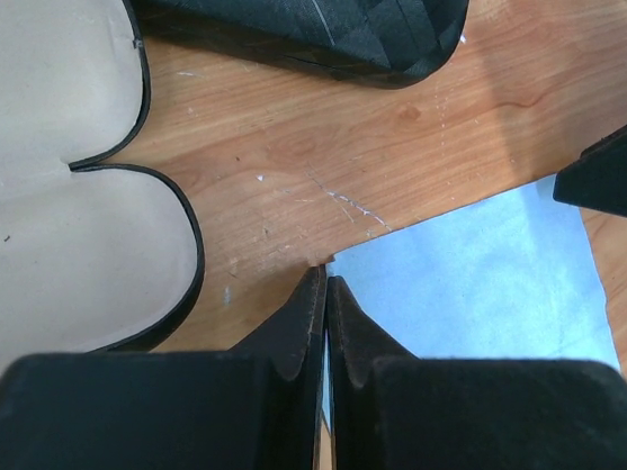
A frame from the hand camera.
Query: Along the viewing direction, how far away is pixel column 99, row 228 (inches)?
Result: around 4.9 in
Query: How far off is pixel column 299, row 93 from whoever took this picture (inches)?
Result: around 6.0 in
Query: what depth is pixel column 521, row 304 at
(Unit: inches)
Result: around 7.1 in
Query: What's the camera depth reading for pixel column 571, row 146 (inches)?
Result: around 7.6 in
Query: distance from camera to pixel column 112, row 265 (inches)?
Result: around 4.8 in
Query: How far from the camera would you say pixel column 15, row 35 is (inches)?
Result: around 4.1 in
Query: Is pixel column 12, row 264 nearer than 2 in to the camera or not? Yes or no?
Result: no
